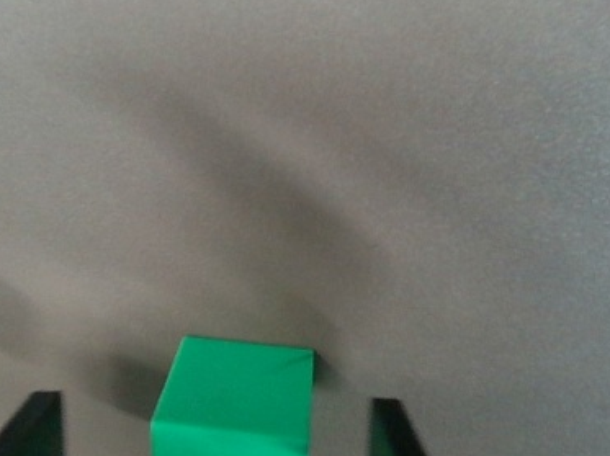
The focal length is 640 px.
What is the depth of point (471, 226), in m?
0.134
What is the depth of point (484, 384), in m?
0.148
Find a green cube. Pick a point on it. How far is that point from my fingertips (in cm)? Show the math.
Where the fingertips would meet: pixel (215, 445), depth ~ 16.4 cm
Green cube: pixel (234, 411), depth ~ 13.1 cm
Forward = object depth - fingertip depth = 13.1 - 16.4 = -3.3 cm
Right of the fingertips ~ 0.6 cm
Down from the fingertips ~ -2.0 cm
Distance = sqrt(forward**2 + right**2 + down**2) = sqrt((-3.3)**2 + 0.6**2 + (-2.0)**2) = 3.9 cm
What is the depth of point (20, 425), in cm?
13.4
